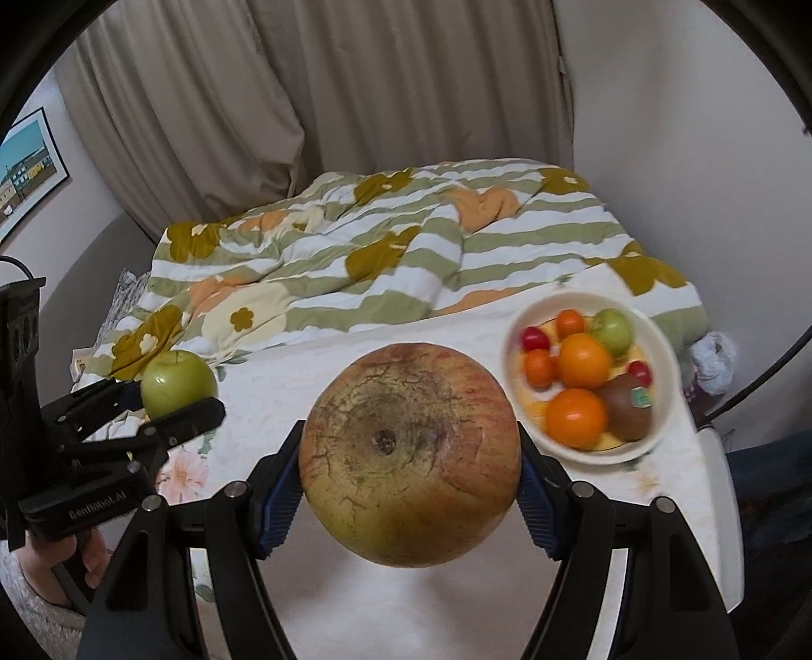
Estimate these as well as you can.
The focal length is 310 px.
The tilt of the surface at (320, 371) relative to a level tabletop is 0 degrees.
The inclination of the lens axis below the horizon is 48 degrees.
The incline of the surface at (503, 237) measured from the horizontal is 4 degrees.
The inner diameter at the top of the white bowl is 18.8 centimetres.
